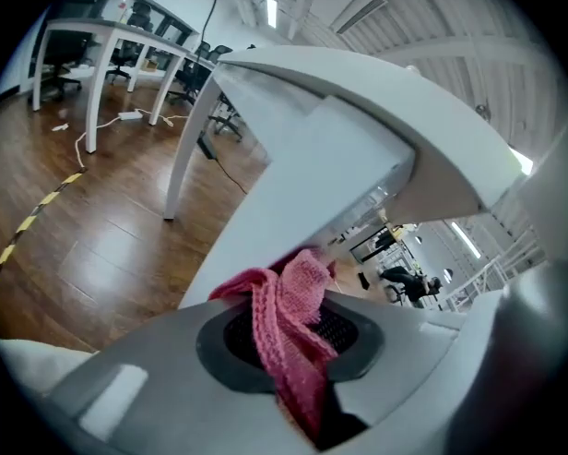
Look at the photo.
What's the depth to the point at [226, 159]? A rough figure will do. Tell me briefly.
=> Depth: 135 cm.
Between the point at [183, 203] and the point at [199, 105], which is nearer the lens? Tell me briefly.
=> I'd say the point at [199, 105].
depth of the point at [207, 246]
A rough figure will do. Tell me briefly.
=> Maybe 71 cm.
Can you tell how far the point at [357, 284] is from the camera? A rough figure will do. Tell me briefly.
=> It's roughly 169 cm from the lens.
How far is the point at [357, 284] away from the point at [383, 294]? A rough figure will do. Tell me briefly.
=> Approximately 114 cm.
